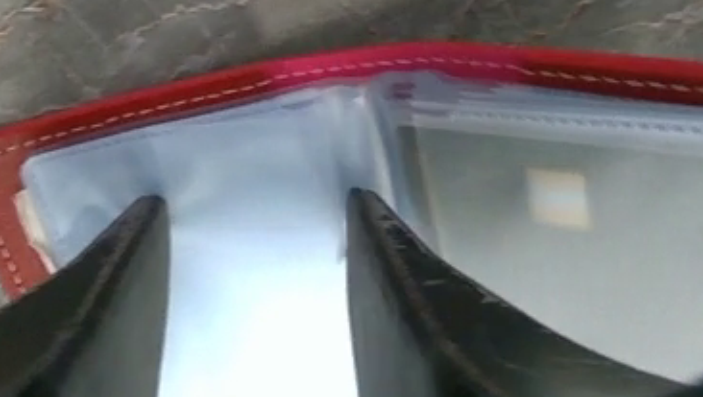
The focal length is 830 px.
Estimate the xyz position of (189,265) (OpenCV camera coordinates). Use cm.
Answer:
(-2.9, 1.2, 14.7)

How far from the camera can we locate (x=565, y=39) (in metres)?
0.154

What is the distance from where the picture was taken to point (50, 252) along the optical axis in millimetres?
149

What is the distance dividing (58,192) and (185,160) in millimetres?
23

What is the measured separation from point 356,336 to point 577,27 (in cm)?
6.9

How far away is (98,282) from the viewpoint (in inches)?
3.90

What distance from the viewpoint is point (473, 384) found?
7.1cm

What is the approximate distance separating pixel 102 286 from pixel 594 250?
0.234 ft

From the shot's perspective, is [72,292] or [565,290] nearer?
[72,292]

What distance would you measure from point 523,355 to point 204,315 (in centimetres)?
8.3

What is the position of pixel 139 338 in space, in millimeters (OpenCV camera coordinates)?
(-28, 18, 109)

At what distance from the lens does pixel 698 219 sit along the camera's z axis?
0.378 ft

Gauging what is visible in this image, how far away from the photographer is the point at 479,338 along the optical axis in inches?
3.42

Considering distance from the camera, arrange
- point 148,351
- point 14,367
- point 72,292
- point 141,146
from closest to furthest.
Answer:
point 14,367, point 72,292, point 148,351, point 141,146

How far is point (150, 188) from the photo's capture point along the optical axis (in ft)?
0.461

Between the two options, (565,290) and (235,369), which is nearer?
(565,290)

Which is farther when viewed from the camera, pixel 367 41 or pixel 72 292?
pixel 367 41

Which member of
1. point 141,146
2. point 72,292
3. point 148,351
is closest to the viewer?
point 72,292

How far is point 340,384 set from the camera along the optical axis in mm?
166

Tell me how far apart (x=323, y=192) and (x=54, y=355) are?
2.83 inches

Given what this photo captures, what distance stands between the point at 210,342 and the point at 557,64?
80 mm

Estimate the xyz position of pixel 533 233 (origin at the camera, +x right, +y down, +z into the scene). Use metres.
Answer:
(0.027, 0.005, 0.131)

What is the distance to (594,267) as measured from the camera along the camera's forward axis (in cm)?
12.9
